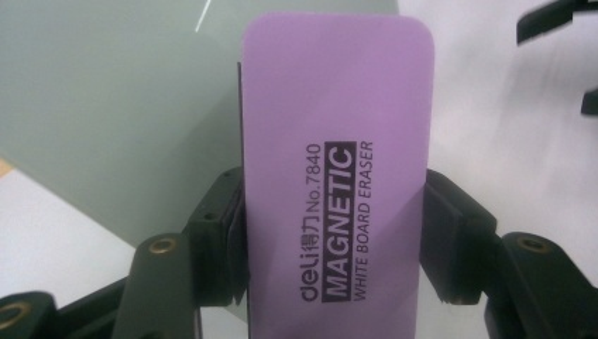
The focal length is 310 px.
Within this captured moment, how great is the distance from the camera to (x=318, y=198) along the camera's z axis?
0.081m

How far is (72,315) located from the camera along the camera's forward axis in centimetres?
6.1

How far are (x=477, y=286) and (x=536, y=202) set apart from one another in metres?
0.220

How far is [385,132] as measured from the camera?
8.0 centimetres

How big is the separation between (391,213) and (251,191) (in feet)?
0.125

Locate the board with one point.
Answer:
(106, 106)

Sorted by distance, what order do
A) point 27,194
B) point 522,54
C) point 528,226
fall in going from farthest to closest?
1. point 522,54
2. point 27,194
3. point 528,226

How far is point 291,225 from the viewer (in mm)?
81

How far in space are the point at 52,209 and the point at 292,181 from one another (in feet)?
0.932

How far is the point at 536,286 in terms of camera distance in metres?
0.054

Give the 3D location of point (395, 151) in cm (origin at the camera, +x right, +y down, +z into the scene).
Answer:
(2.5, -0.5, 8.1)

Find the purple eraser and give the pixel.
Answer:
(334, 175)

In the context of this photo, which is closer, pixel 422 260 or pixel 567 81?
pixel 422 260

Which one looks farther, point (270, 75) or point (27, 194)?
point (27, 194)

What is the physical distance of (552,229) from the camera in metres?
0.227

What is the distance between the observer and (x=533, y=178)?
0.250 metres

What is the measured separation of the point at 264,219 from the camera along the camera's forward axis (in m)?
0.081

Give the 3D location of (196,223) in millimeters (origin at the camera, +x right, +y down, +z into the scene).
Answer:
(-23, 12, 70)

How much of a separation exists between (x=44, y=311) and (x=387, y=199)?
0.251 ft
